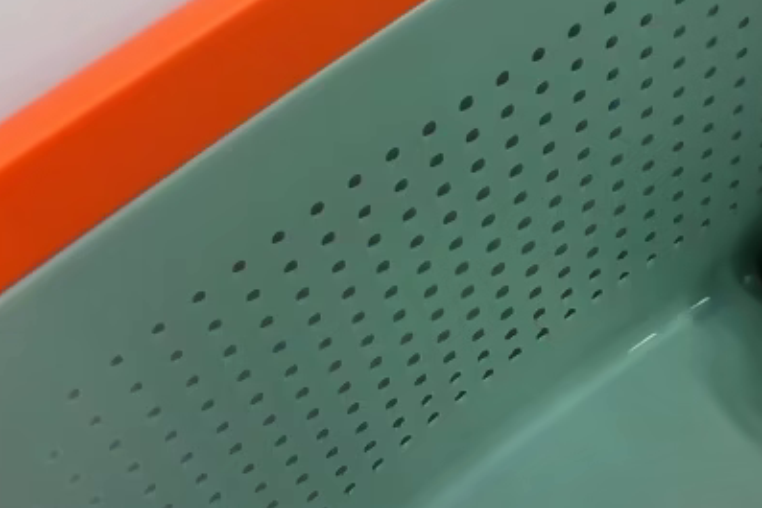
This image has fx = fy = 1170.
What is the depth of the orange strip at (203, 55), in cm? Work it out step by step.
Physical span ~ 2.3 cm
Edge pixels: (173, 11), (247, 119)
Apparent span = sqrt((247 - 173)**2 + (119 - 11)**2) = 131 px
Distance from the camera = focal length * physical span / apparent span = 1170 * 2.3 / 131 = 20.5 cm
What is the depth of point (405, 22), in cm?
22.1
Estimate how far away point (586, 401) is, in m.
0.356
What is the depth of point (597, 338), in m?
0.351
